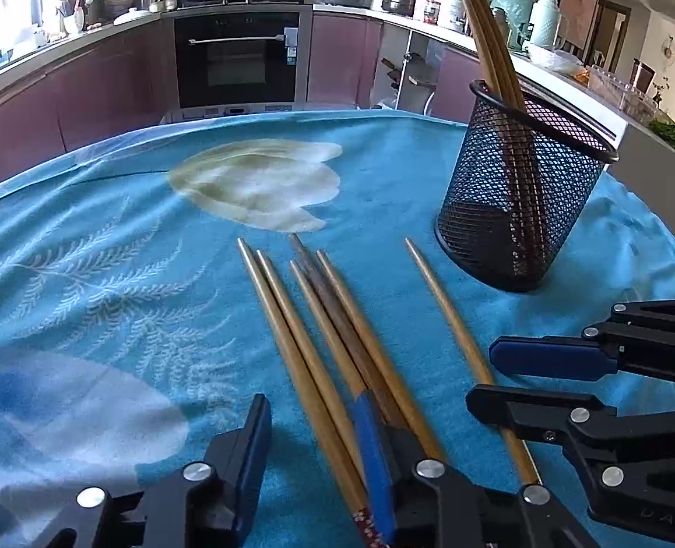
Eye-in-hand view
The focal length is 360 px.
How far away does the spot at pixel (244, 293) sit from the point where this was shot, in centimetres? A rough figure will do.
17 cm.
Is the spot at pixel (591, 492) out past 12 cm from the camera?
No.
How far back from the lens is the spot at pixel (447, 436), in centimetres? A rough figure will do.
13 cm.
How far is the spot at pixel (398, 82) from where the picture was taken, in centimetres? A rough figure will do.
163 cm.
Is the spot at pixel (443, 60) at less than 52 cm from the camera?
No.
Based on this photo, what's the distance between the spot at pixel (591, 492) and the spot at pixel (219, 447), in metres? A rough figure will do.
0.11 m.
